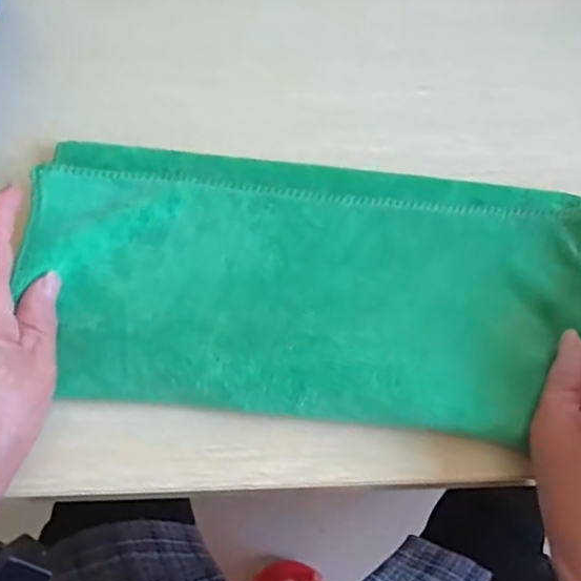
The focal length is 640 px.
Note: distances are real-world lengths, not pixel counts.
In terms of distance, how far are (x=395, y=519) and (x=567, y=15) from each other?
0.798 meters

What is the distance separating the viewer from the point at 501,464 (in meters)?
0.340

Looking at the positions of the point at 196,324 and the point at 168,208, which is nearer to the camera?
the point at 196,324

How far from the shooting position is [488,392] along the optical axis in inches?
13.06

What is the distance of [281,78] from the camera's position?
46.8 centimetres

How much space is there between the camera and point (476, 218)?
1.268ft

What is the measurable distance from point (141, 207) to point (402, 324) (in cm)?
16.9

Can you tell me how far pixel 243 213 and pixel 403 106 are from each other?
0.490ft

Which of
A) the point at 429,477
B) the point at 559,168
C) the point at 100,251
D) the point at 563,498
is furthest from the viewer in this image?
the point at 559,168

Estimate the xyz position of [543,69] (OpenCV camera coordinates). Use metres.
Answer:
(0.180, -0.156, 0.458)

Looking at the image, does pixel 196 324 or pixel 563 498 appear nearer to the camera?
pixel 563 498

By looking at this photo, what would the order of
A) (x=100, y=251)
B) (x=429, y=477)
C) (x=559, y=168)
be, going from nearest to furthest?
(x=429, y=477), (x=100, y=251), (x=559, y=168)

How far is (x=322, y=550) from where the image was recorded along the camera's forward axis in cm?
104.6

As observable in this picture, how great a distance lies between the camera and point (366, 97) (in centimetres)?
45.7

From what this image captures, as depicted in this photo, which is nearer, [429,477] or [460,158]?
[429,477]

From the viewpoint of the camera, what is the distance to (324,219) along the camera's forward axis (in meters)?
0.385

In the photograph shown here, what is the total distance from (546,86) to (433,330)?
0.723ft

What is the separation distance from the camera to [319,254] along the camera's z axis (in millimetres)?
373

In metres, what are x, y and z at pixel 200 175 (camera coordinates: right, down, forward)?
(-0.056, -0.071, 0.401)

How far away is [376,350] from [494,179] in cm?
15.9

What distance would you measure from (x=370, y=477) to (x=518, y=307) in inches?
5.01

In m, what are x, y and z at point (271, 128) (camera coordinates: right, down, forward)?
(-0.013, -0.113, 0.456)

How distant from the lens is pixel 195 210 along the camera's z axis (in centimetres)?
38.8
